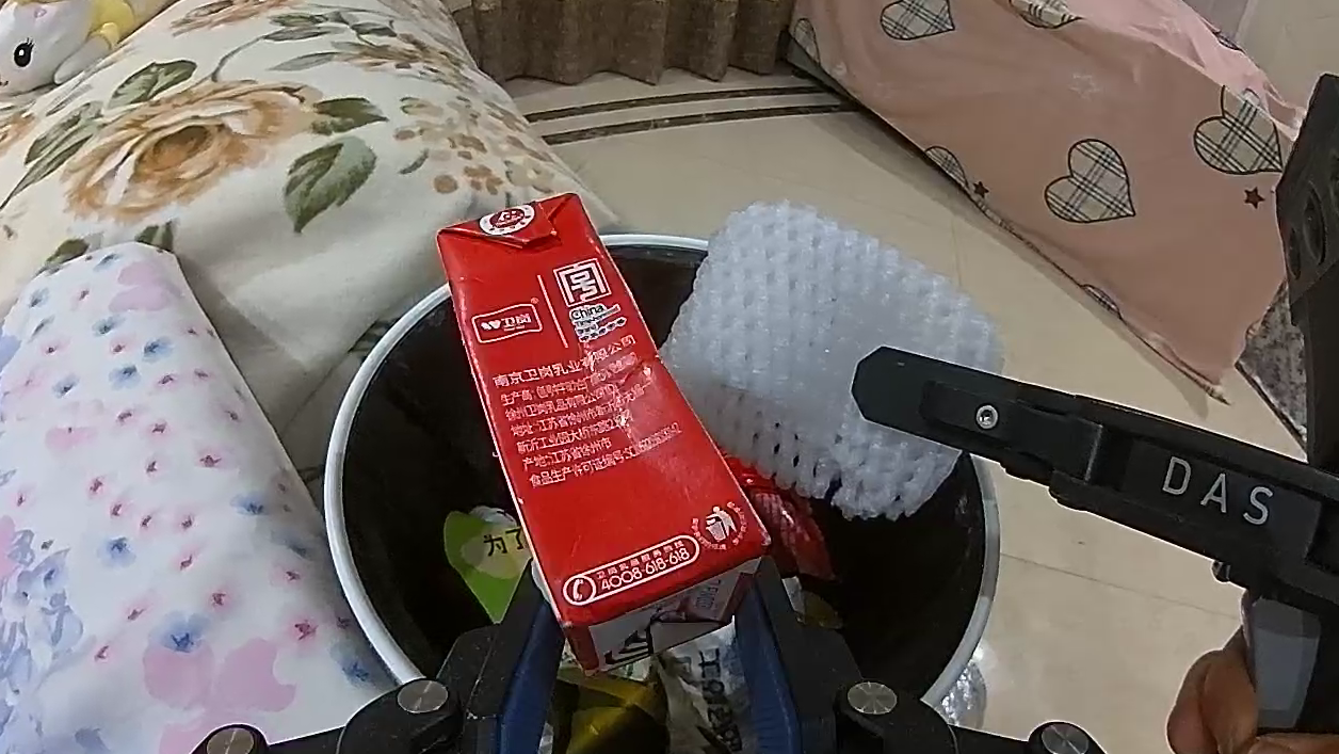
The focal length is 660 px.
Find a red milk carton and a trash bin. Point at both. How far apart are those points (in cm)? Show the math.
Red milk carton: at (649, 543), depth ≈ 8.9 cm
Trash bin: at (412, 446), depth ≈ 20.3 cm
Offset across the image ≈ 7.6 cm
Depth offset = 20.3 - 8.9 = 11.4 cm
Straight-line distance = √(offset across the image² + depth offset²) = √(7.6² + 11.4²) = 13.7 cm
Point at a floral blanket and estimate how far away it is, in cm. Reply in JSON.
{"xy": [288, 95], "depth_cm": 35.6}
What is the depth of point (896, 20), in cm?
130.9
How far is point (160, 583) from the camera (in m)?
0.17
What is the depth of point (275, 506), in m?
0.20
